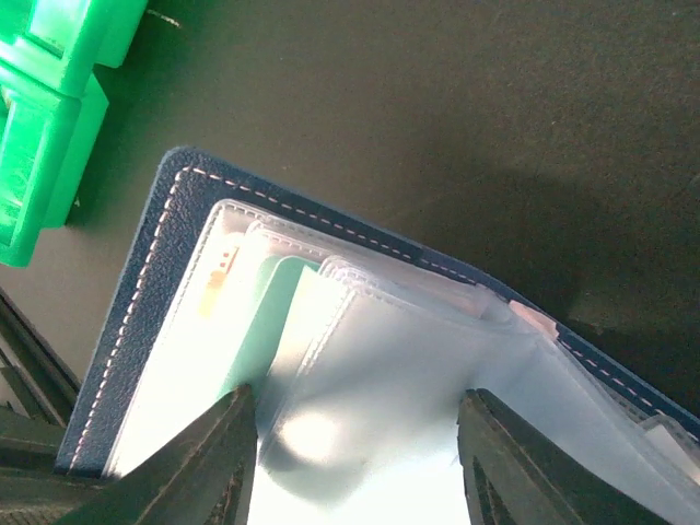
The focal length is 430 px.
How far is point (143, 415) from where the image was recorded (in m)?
0.099

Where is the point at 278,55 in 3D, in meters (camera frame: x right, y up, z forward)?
(-0.025, 0.076, 0.156)

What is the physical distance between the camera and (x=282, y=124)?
155mm

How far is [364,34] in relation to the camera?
13.2 centimetres

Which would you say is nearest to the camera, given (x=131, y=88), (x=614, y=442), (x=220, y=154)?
(x=614, y=442)

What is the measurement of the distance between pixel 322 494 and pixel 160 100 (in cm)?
19.2

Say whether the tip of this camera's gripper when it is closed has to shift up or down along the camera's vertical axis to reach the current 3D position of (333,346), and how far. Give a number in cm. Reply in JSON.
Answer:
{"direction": "up", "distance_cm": 1.7}

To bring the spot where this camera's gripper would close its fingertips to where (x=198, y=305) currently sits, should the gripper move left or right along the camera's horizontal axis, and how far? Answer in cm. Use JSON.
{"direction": "left", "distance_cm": 3.3}

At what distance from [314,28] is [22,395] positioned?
0.350 m

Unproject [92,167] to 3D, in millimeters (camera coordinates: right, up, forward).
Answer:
(-153, 58, 256)

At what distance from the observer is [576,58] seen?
97 millimetres

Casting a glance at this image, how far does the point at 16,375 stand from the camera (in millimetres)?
339

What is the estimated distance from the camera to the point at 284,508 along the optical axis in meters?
0.101

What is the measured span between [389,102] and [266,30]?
0.067 metres

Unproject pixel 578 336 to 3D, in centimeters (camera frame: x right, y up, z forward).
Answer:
(5.0, -1.6, 9.2)

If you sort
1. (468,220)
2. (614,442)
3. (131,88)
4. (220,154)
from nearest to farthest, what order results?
(614,442), (468,220), (220,154), (131,88)

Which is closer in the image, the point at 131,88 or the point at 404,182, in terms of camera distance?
the point at 404,182

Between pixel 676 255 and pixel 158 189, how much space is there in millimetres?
104

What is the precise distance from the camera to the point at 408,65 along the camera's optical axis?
0.123m

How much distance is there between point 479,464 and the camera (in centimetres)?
8.2

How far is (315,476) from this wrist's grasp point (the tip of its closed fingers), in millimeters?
18

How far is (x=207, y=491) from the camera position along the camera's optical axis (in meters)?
0.067

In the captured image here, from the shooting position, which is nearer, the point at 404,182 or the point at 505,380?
the point at 505,380

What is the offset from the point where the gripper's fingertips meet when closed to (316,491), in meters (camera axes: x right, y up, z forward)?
(-0.009, -0.019, 0.003)

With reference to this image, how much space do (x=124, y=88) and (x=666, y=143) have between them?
0.244 meters

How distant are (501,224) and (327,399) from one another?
61 mm
